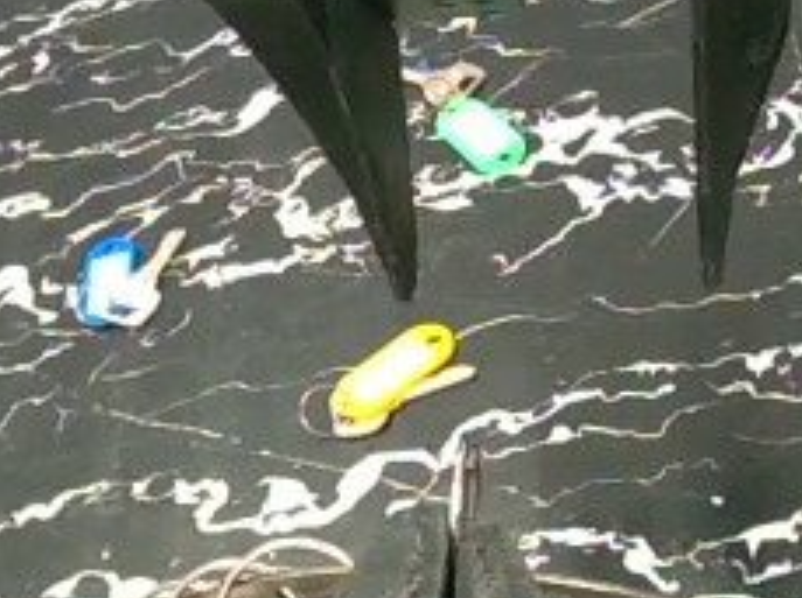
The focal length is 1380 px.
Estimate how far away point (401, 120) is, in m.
0.377
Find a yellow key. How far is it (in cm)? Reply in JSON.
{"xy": [390, 379], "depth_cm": 48.8}
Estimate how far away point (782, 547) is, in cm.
40.8
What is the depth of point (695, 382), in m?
0.453
